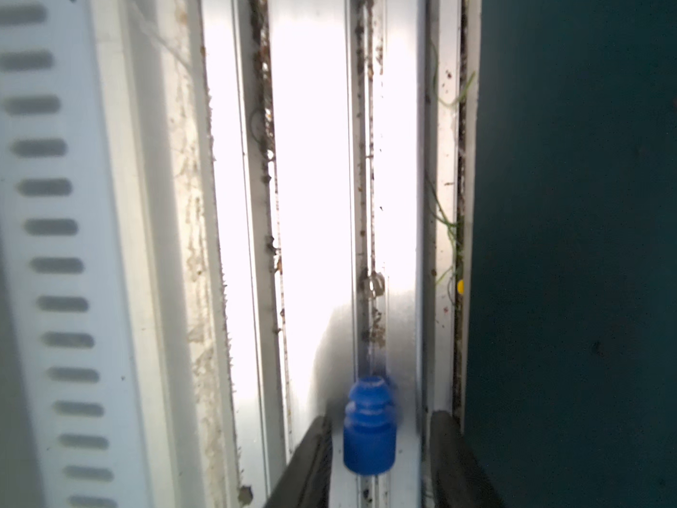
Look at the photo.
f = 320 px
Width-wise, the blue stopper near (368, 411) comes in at 1.4 cm.
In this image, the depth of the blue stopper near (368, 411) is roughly 8.6 cm.
